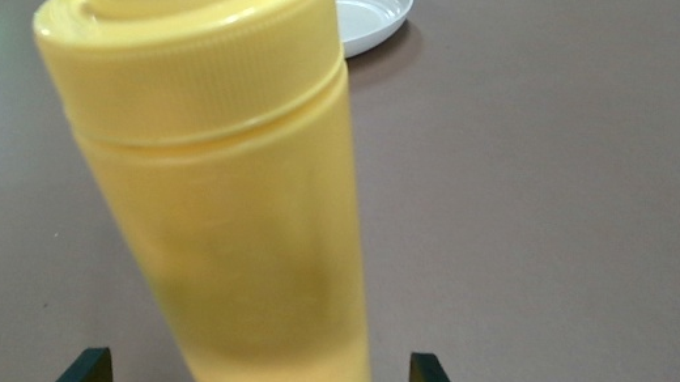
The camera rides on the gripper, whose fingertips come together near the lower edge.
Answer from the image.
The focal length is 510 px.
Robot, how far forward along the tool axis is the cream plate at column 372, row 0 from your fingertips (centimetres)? Roughly 36.4 cm.
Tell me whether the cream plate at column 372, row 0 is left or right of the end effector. Right.
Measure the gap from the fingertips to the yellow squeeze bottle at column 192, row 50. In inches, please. Roughly 4.6 in.
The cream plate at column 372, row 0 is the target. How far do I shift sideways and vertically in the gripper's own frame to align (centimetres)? Right 8.7 cm / up 19.7 cm.
